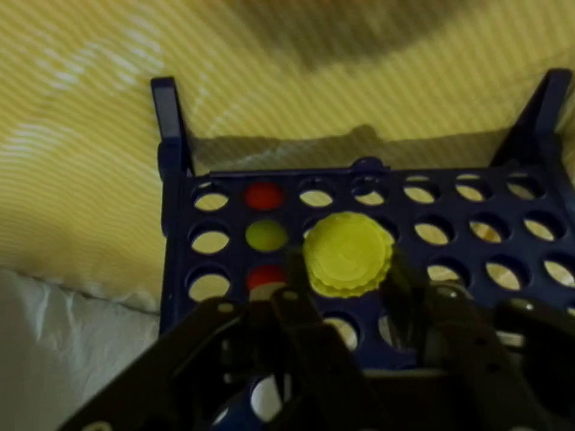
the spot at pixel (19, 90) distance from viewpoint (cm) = 26.4
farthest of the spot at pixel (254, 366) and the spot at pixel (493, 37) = spot at pixel (493, 37)
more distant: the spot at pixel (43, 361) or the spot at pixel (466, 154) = spot at pixel (43, 361)
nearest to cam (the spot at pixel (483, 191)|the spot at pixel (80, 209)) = spot at pixel (483, 191)
